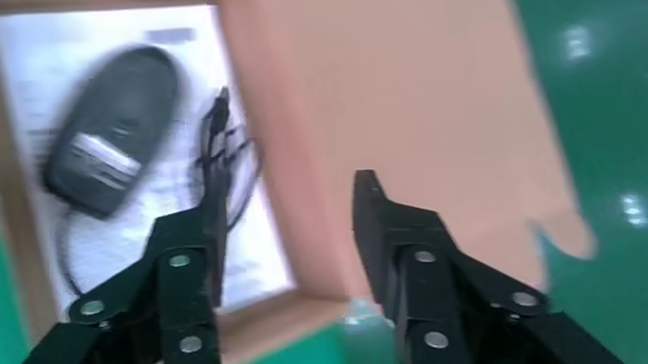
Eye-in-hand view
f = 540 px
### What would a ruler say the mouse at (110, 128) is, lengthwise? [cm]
Approx. 11.5 centimeters.

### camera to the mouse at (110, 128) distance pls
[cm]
Approx. 32.5 centimeters.

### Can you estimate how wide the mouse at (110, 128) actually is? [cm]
Approx. 5.7 centimeters.

